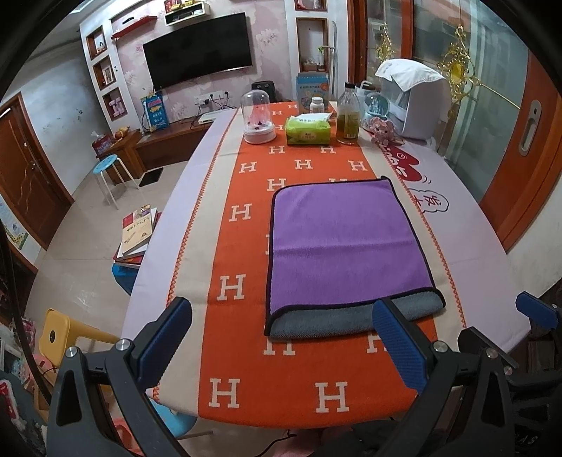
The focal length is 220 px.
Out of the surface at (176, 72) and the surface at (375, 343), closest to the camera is the surface at (375, 343).
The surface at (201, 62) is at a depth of 1.5 metres.
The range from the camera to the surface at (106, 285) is 1.2 metres.
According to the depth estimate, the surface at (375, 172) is 0.5 metres from the camera.
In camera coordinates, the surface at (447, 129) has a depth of 0.6 metres.
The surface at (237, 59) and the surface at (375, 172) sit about 2.0 metres from each other.
